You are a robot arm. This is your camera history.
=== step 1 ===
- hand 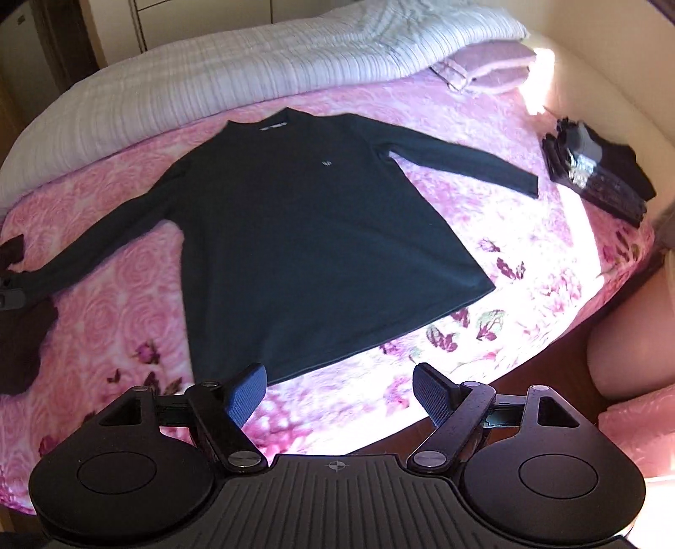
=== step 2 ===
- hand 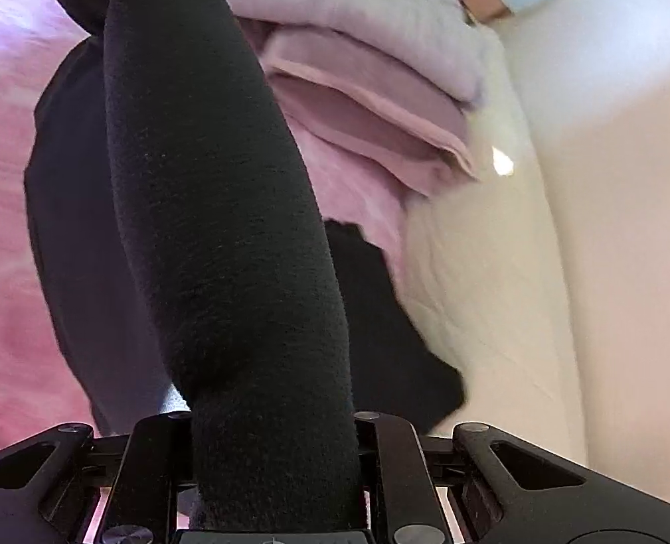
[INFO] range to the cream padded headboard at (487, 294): 81.4 centimeters
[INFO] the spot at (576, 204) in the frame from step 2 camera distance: 96.2 centimeters
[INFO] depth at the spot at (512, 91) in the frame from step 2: 116.4 centimeters
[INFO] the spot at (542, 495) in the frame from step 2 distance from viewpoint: 6.5 centimeters
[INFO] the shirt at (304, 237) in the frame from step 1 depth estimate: 50.9 centimeters
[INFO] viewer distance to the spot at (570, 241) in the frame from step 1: 53.4 centimeters
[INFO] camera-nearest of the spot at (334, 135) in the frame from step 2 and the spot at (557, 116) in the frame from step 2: the spot at (334, 135) in the frame from step 2
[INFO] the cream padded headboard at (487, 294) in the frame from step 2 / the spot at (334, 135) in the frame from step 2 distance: 41.1 centimeters
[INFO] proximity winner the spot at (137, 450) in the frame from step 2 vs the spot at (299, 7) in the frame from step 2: the spot at (137, 450) in the frame from step 2
